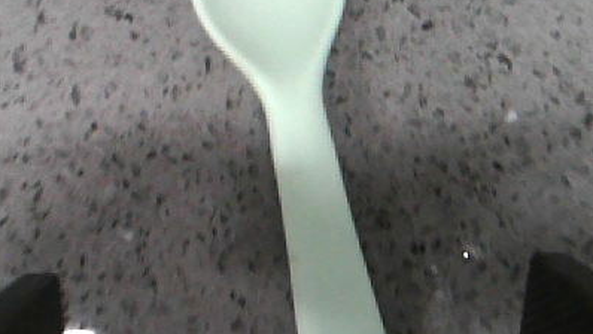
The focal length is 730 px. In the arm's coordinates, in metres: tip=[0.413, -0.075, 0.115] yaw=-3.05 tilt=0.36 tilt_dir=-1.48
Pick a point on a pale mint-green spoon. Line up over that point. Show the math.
Pale mint-green spoon: pixel (279, 24)
Going straight down, the gripper lands at: (288, 268)
Gap right in the picture: about -0.002 m
Gap up in the picture: about 0.050 m
Picture right, in the arm's axes = (cos(yaw), sin(yaw)) = (cos(-3.05), sin(-3.05)) = (-0.996, -0.091)
Picture up, in the arm's axes = (-sin(yaw), cos(yaw)) = (0.091, -0.996)
Move = gap right * picture right + gap up * picture up = -0.002 * (-0.996, -0.091) + 0.050 * (0.091, -0.996) = (0.007, -0.050) m
New position = tip + move = (0.413, -0.075) + (0.007, -0.050) = (0.420, -0.125) m
Length of the move = sqrt(0.007^2 + (-0.050)^2) = 0.050 m
Lined up before the move (within 0.02 m)? 0.050 >= 0.02, so no
